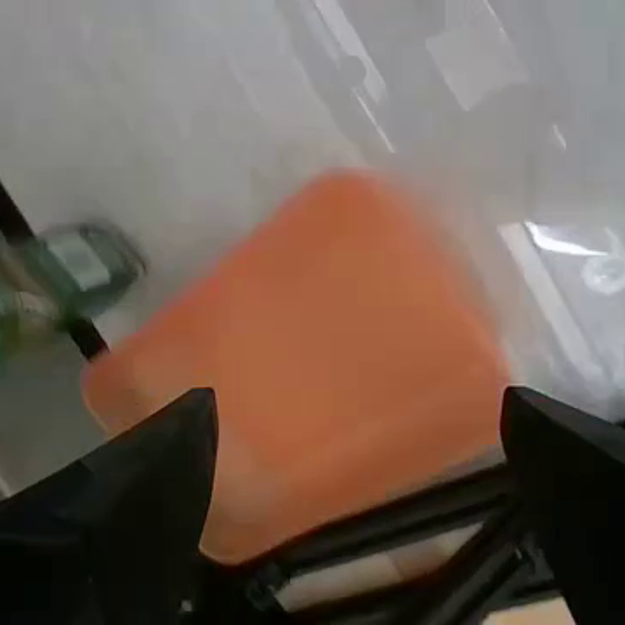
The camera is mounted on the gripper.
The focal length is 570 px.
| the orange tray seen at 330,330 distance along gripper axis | 0.196 meters |
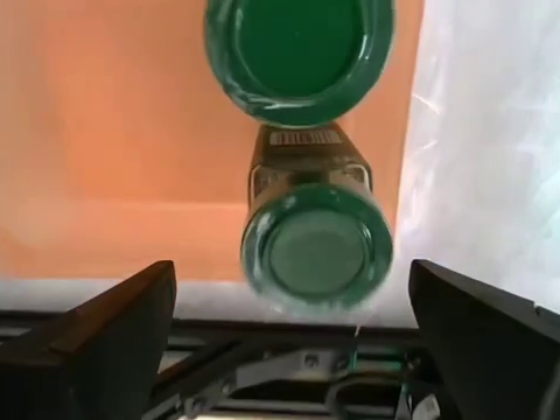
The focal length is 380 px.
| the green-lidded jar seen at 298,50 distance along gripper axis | 0.005 meters |
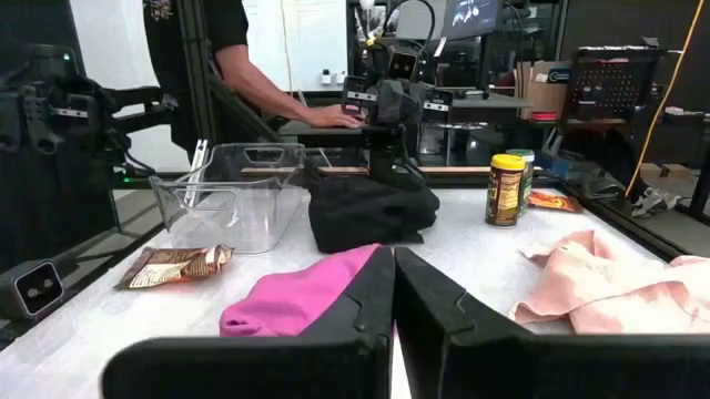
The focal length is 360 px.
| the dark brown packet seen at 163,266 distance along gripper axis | 0.303 meters |
